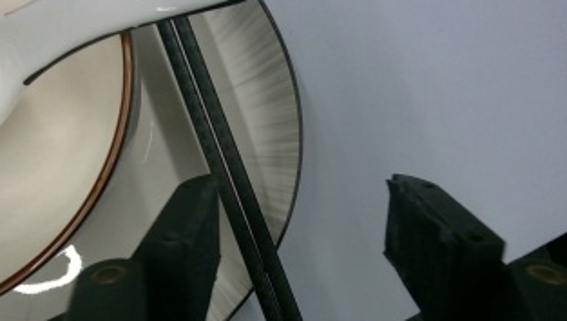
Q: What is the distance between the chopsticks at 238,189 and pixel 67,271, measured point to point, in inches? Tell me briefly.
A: I get 3.2 in.
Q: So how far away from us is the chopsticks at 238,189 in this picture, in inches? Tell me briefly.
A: Approximately 4.8 in.
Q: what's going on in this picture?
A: a gripper's dark fingers are over a pale surface with some round dishes, a pair of dark sticks and a glossy white piece at the top left.
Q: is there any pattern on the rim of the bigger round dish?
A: yeah, it has soft grey streaks running across it.
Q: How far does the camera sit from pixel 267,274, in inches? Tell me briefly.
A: I'd estimate 5.3 in.
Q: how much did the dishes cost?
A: can't tell from the photo
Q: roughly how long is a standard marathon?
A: about 42 km
